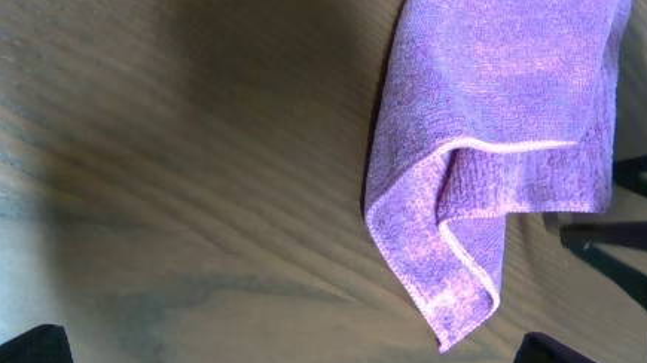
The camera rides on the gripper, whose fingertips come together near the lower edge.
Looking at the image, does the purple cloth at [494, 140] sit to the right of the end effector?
yes

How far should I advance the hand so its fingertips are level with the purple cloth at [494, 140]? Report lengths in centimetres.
14.1 cm from the fingertips.

